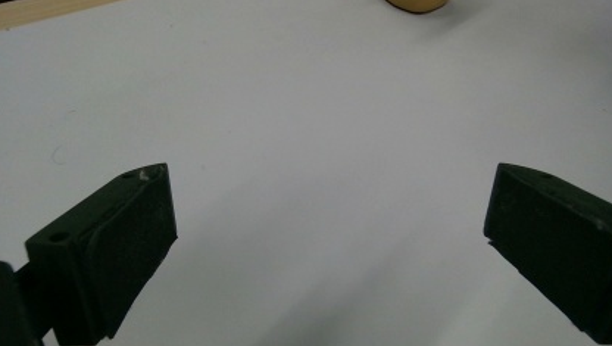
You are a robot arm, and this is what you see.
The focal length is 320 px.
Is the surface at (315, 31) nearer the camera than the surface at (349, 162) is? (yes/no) No.
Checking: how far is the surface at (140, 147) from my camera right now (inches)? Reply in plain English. 7.8 inches or so.
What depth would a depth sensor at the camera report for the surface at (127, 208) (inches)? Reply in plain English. I'd say 2.8 inches.
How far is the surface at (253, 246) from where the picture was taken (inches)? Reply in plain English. I'd say 6.5 inches.
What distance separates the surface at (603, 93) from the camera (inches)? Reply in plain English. Depth: 10.5 inches.
